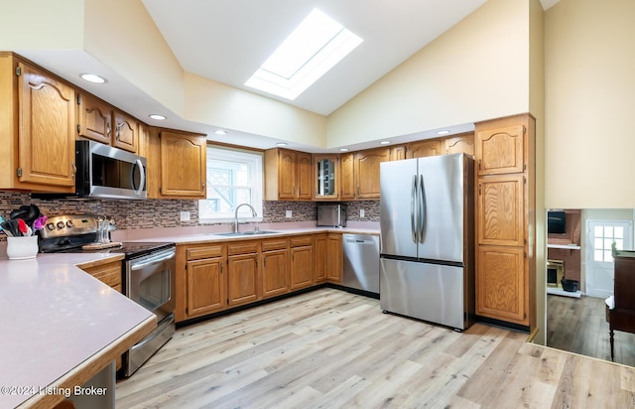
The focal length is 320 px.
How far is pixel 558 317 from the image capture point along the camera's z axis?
4309 millimetres

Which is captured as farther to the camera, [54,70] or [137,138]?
[137,138]

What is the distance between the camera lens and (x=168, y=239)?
336cm

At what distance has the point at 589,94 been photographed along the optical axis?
3074mm

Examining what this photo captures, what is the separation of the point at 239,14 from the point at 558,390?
354cm

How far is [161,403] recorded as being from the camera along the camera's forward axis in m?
1.93

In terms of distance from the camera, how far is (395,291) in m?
3.50

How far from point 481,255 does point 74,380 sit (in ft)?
11.0

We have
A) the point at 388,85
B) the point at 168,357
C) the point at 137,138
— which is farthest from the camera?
the point at 388,85

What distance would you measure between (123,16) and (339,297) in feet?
11.7

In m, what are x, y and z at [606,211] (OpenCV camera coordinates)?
(4.28, 0.11, 4.76)

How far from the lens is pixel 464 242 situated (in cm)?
307

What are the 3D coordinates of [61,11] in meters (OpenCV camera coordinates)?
(-1.42, -1.07, 1.78)

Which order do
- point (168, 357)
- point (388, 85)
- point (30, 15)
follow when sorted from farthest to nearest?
point (388, 85) > point (168, 357) > point (30, 15)

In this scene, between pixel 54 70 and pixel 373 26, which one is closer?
pixel 54 70

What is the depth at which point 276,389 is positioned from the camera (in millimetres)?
2092

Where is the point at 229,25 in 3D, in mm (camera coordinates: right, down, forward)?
(-736, -1501, 2697)

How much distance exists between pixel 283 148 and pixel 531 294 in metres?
3.32

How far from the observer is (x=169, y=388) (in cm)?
209

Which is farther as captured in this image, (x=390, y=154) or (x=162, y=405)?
(x=390, y=154)

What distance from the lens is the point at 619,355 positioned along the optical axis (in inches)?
123

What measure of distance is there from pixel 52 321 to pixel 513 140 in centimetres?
343

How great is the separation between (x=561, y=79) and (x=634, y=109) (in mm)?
668
